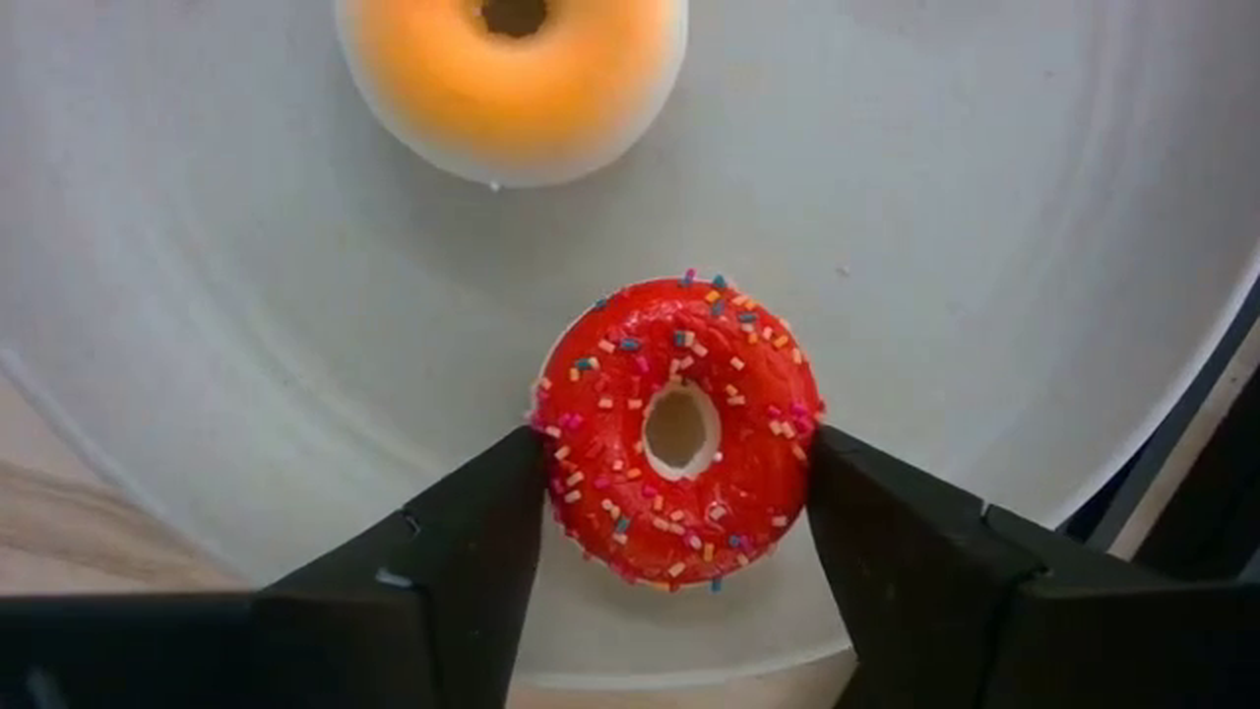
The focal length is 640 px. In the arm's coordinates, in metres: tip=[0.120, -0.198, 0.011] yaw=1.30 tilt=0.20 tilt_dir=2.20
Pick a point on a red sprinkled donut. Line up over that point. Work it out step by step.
Red sprinkled donut: pixel (678, 438)
Where the gripper would land: (689, 458)
Gap right in the image: about -0.002 m
Gap up in the image: about 0.003 m
Image right, in the arm's axes = (cos(yaw), sin(yaw)) = (cos(1.30), sin(1.30)) = (0.267, 0.964)
Image up, in the arm's axes = (-sin(yaw), cos(yaw)) = (-0.964, 0.267)
Move = gap right * image right + gap up * image up = -0.002 * (0.267, 0.964) + 0.003 * (-0.964, 0.267) = (-0.003, -0.001) m
Goal = tip + move = (0.120, -0.198) + (-0.003, -0.001) = (0.117, -0.199) m
Length of the move = sqrt((-0.003)^2 + (-0.001)^2) = 0.003 m
Already lined up (within 0.02 m)? 0.003 < 0.02, so yes
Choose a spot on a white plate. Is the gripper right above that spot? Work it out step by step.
White plate: pixel (1024, 257)
Where the gripper would land: (689, 458)
Gap right in the image: about 0.062 m
Gap up in the image: about 0.033 m
Image right, in the arm's axes = (cos(yaw), sin(yaw)) = (cos(1.30), sin(1.30)) = (0.267, 0.964)
Image up, in the arm's axes = (-sin(yaw), cos(yaw)) = (-0.964, 0.267)
Move = gap right * image right + gap up * image up = 0.062 * (0.267, 0.964) + 0.033 * (-0.964, 0.267) = (-0.015, 0.069) m
Goal = tip + move = (0.120, -0.198) + (-0.015, 0.069) = (0.105, -0.129) m
Length of the move = sqrt((-0.015)^2 + 0.069^2) = 0.071 m
Lined up (within 0.02 m)? 0.071 >= 0.02, so no
